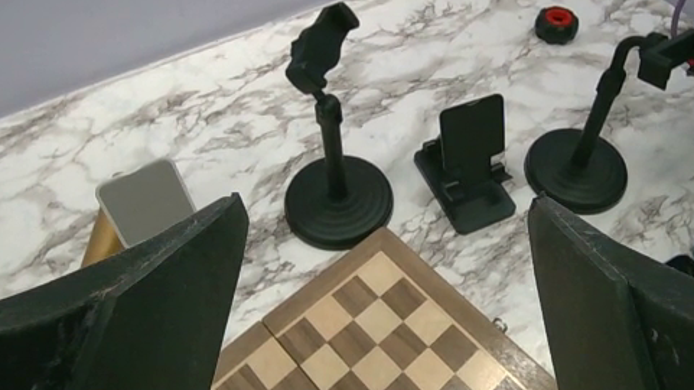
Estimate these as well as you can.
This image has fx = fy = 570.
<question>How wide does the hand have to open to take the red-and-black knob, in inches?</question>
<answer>roughly 2.2 inches</answer>
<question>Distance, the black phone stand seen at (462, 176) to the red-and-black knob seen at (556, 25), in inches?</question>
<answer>roughly 12.2 inches</answer>
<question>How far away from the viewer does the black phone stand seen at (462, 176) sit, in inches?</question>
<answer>roughly 22.3 inches</answer>
